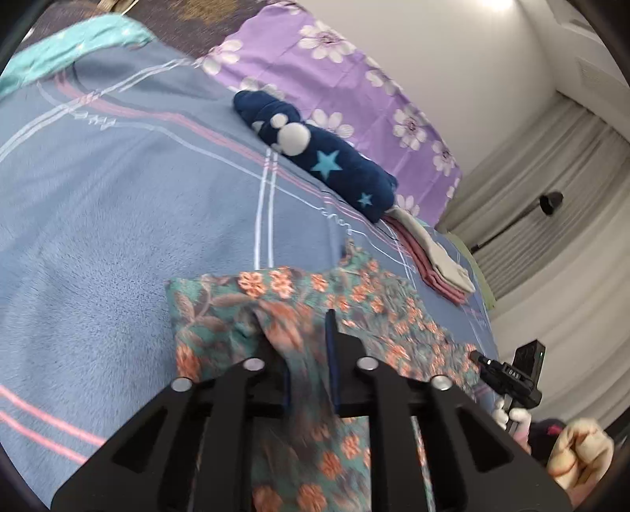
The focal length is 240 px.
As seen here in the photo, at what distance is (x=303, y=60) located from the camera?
721 millimetres

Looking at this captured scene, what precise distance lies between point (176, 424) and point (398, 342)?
0.786ft

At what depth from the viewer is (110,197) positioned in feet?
0.415

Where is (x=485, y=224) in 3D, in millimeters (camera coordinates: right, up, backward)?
(1139, 210, -1306)

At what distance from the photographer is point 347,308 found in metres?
0.218

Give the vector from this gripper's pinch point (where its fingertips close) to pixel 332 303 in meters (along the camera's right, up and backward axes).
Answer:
(0.018, -0.005, -0.076)

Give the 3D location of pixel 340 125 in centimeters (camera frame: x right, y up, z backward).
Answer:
(11.3, 53.7, -89.7)

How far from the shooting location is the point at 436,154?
114.6 centimetres

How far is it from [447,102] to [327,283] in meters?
1.452

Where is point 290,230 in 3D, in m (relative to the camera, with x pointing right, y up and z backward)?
(-0.022, 0.026, -0.248)

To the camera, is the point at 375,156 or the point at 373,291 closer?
the point at 373,291

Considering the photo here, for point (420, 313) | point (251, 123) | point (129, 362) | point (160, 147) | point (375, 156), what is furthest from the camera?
point (375, 156)

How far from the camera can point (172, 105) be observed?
0.865 ft

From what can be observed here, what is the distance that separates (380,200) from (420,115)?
96.0 cm

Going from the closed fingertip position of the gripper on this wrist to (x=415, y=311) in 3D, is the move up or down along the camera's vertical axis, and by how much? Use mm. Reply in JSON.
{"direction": "down", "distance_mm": 48}

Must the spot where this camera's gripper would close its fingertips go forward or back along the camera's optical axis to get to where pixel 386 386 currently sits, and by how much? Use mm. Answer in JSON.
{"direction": "back", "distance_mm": 64}

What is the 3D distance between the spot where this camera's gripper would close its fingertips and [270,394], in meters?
0.063

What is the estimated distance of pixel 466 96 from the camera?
3.324 feet

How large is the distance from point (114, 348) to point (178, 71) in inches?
20.79

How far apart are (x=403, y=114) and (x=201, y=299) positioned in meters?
1.215

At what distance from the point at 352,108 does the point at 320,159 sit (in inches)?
26.52

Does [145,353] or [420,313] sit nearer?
[145,353]

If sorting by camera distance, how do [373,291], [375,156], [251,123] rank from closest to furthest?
[373,291], [251,123], [375,156]

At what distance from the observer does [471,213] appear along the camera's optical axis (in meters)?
1.403

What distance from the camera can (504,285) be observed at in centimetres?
106.5

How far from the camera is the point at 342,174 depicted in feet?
1.344

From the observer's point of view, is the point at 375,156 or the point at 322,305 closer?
the point at 322,305
